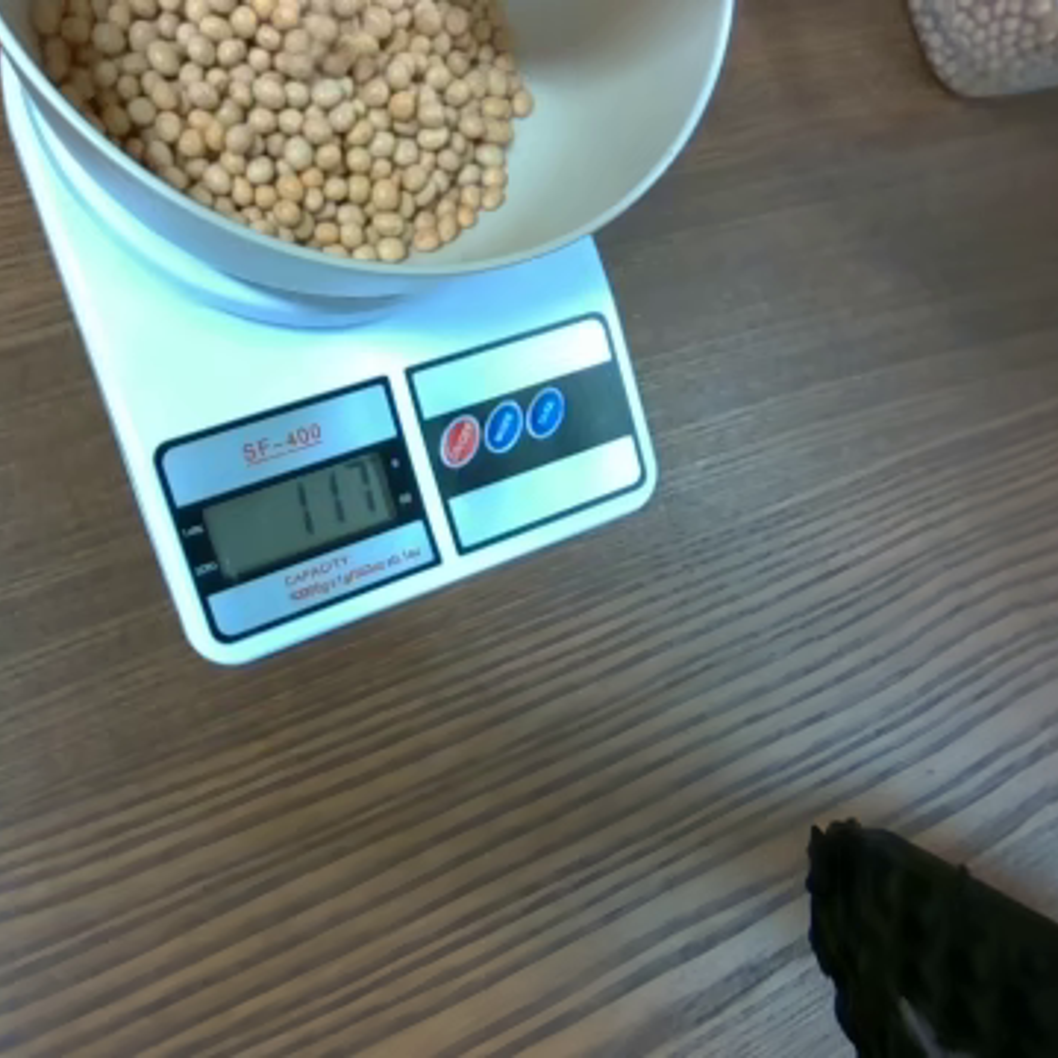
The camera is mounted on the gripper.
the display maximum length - 5 centimeters
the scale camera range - 26 centimeters
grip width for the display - 2 centimeters
